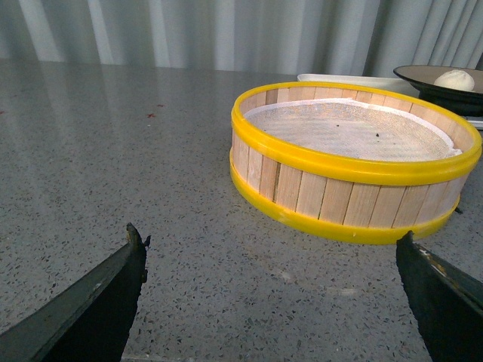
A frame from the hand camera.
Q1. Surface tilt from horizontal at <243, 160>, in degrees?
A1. 88

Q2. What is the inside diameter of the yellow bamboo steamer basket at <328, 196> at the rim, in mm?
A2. 213

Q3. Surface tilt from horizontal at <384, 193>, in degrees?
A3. 89

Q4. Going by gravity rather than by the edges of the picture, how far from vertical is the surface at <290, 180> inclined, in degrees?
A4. 2

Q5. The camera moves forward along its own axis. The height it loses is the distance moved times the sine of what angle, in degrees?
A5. 31

